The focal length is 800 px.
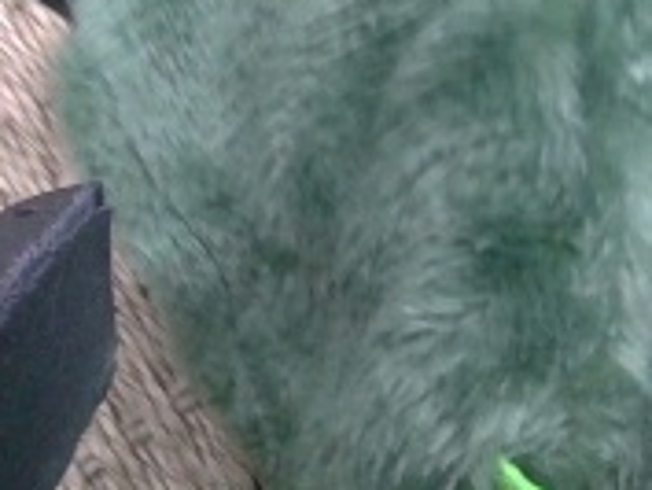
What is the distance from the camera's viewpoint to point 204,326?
10.7cm

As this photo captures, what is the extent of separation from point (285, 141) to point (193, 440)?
81 millimetres

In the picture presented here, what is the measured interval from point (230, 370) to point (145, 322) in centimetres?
6.3

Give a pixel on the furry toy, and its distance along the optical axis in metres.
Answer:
(484,163), 0.086 metres

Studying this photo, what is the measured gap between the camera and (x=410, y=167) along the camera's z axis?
90mm

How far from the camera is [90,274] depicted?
3.48 inches

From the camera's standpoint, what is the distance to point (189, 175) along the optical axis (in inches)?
4.17

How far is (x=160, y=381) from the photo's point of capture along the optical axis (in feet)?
0.529

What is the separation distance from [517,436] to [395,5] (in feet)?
0.171

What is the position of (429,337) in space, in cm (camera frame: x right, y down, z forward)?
(1.1, 1.0, 8.6)

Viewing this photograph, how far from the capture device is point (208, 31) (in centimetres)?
10.7

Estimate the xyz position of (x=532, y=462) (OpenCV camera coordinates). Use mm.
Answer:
(21, 22, 83)

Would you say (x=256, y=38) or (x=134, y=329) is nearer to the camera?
(x=256, y=38)

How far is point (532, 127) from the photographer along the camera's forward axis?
0.085 metres

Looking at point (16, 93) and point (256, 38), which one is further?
point (16, 93)

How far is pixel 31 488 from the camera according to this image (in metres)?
0.077

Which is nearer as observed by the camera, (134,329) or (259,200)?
(259,200)
